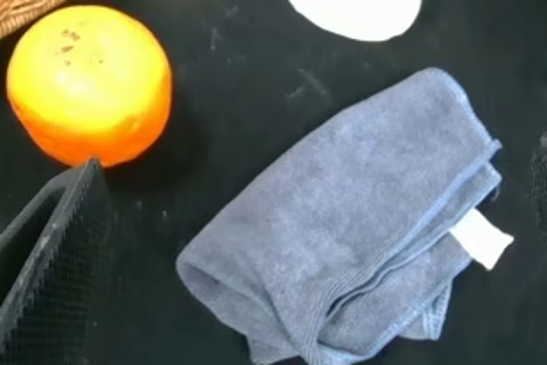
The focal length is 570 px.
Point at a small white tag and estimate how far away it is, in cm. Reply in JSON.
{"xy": [482, 238], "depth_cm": 30.7}
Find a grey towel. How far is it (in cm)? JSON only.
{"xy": [321, 264], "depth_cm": 26.5}
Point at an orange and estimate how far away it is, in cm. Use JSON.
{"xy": [89, 66], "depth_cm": 23.1}
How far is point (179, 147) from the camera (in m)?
0.300
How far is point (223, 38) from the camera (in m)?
0.332
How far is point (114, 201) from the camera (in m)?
0.282
